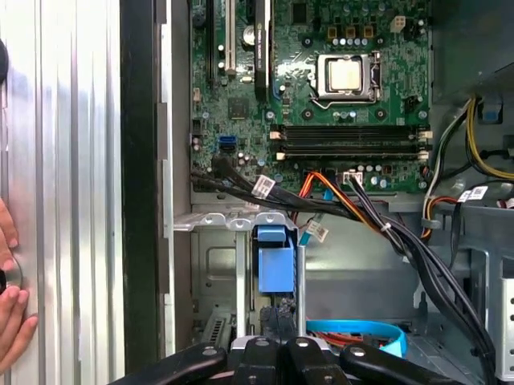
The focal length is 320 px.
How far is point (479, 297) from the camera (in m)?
0.316
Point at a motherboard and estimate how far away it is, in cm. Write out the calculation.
Position in the image: (306, 86)
Edge pixels: (192, 96), (428, 96)
Size in the image = 428 - 192 = 236 px
Real size ~ 24.2 cm
Distance from the camera = focal length * real size / size in the image = 320 * 24.2 / 236 = 32.8 cm
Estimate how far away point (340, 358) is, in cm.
10.9
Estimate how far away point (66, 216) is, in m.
0.350
